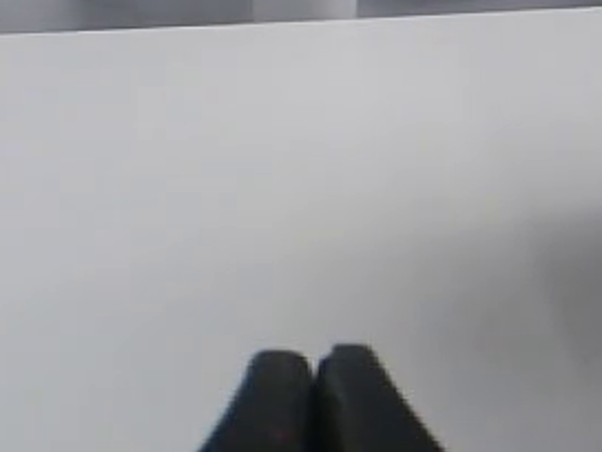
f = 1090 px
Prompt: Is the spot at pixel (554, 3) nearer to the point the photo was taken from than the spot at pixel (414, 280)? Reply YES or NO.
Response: NO

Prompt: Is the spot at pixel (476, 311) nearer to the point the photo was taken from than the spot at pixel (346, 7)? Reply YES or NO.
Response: YES

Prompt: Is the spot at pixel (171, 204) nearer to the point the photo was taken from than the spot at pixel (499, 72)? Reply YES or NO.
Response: YES

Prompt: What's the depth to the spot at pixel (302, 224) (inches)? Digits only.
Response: 18.7

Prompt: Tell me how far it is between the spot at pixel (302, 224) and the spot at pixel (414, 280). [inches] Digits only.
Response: 2.4

